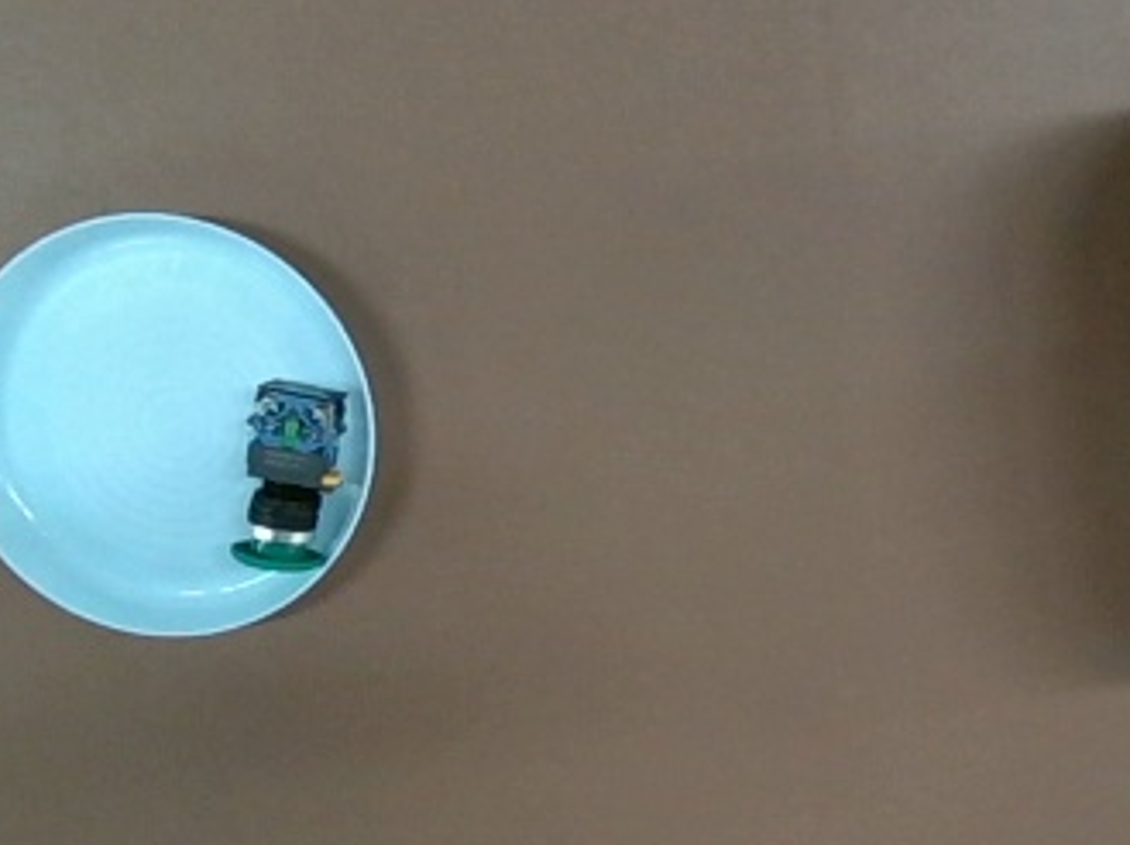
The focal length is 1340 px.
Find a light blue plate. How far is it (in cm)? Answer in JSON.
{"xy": [115, 352], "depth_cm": 58.3}
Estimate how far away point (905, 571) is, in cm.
60.5
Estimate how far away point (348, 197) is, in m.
0.573
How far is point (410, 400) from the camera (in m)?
0.589
